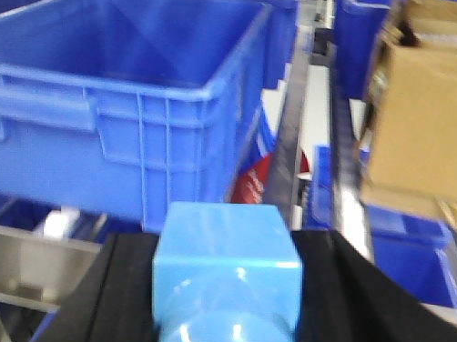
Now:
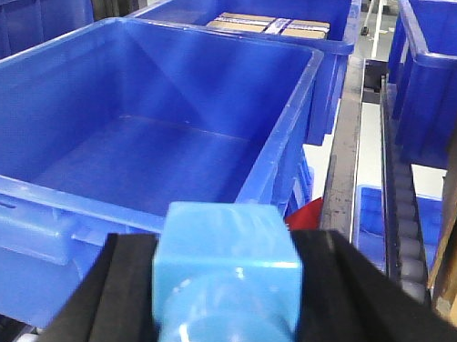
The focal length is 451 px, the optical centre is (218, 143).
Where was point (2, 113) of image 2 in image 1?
[13, 55]
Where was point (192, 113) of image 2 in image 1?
[166, 68]
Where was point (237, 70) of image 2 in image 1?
[203, 27]
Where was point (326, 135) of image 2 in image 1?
[279, 81]
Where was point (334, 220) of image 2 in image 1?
[287, 133]
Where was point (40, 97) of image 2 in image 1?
[40, 47]
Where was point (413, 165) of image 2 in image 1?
[351, 100]
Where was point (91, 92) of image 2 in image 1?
[79, 48]
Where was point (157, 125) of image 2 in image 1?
[136, 80]
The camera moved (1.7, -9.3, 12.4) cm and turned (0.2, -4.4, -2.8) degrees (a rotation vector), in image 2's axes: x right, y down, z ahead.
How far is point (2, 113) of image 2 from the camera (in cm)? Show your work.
Match in image 1: (13, 55)
Lens distortion: small
Without the rotation = (13, 55) rotated by (-0.2, 4.4, 2.8) degrees = (58, 51)
Shift in y = 51 - 113 = -62 px
Pixels from centre = 51 - 143 = -92 px
Depth = (focal length × move down - pixels from centre × move ahead) / shift = (451 × (-9.3) - (-92) × 12.4) / (-62) = (-4194.3 - (-1140.8)) / (-62) = -3053.5 / (-62) = 49.2 cm
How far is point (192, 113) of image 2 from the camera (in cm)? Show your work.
Match in image 1: (166, 68)
Lens distortion: small
Without the rotation = (166, 68) rotated by (-0.2, 4.4, 2.8) degrees = (205, 68)
Shift in y = 68 - 113 = -45 px
Pixels from centre = 68 - 143 = -75 px
Depth = (focal length × move down - pixels from centre × move ahead) / shift = (451 × (-9.3) - (-75) × 12.4) / (-45) = (-4194.3 - (-930)) / (-45) = -3264.3 / (-45) = 72.5 cm
